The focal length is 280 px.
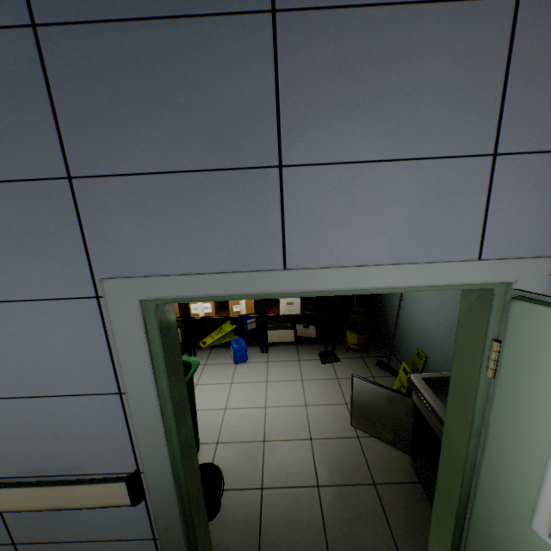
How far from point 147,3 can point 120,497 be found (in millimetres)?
2151

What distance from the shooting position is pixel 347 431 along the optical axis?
118 inches

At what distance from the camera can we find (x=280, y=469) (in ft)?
8.61

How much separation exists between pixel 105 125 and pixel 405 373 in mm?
3439

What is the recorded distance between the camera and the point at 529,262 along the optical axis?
1131 millimetres

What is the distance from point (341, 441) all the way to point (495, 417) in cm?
203

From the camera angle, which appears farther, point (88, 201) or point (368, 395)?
point (368, 395)

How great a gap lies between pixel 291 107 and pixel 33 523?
2512mm

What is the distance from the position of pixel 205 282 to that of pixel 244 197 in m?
0.39

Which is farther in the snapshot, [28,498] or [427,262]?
[28,498]

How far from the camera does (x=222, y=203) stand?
1.09 meters

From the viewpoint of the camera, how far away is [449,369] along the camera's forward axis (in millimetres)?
2832

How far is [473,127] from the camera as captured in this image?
102 centimetres

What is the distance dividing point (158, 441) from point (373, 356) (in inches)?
146

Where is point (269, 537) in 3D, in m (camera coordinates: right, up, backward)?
(-0.04, -2.00, -2.10)

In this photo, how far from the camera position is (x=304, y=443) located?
289 cm

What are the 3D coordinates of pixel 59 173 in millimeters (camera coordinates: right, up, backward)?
(-829, 392, -1060)

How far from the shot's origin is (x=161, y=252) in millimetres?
1142

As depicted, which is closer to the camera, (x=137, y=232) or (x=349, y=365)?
(x=137, y=232)

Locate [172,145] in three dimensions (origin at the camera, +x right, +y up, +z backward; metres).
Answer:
(-0.39, 0.49, -1.04)

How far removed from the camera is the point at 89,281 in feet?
3.85

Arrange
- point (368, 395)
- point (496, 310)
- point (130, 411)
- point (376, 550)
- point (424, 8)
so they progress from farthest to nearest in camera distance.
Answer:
point (368, 395) > point (376, 550) > point (130, 411) > point (496, 310) > point (424, 8)

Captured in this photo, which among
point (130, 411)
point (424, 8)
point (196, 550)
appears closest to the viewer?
point (424, 8)
